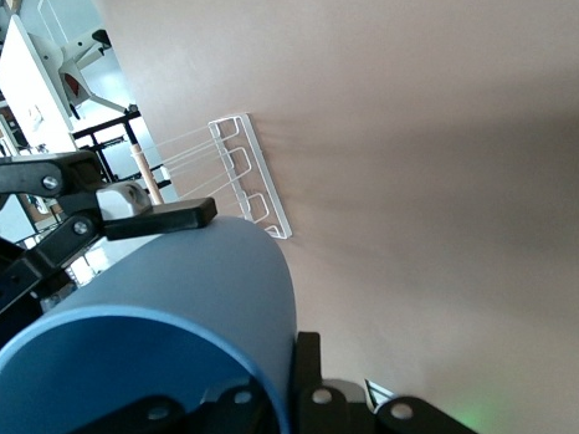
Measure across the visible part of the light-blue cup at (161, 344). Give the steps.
True size ~ 6.9 cm
Endpoints: (13, 339), (292, 350)
Size in the image = sqrt((292 - 13)**2 + (350 - 339)**2) = 279 px
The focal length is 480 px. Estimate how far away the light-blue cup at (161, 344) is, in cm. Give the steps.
Distance = focal length * true size / size in the image = 480 * 6.9 / 279 = 11.9 cm
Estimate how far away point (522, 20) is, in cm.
38.6
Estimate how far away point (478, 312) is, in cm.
56.9
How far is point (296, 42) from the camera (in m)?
0.62
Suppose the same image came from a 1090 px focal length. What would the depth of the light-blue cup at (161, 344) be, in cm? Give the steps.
Distance = focal length * true size / size in the image = 1090 * 6.9 / 279 = 27.0 cm
